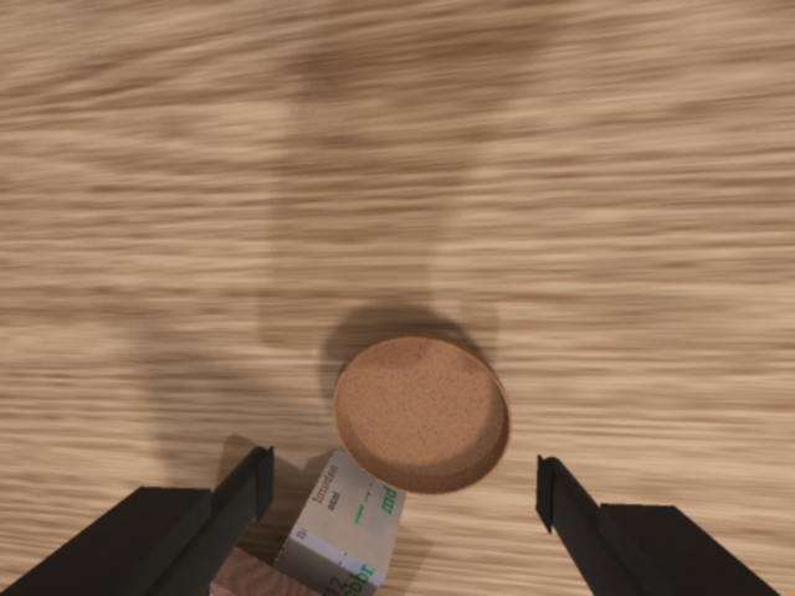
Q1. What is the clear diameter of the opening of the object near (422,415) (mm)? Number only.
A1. 105

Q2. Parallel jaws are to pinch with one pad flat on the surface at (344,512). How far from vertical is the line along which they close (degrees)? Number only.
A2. 90

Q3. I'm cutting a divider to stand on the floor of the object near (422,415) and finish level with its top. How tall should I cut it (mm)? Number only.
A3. 14

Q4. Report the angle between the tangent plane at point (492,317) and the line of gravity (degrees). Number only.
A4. 90

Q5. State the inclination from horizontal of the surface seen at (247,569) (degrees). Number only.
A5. 59

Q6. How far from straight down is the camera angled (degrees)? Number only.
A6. 21

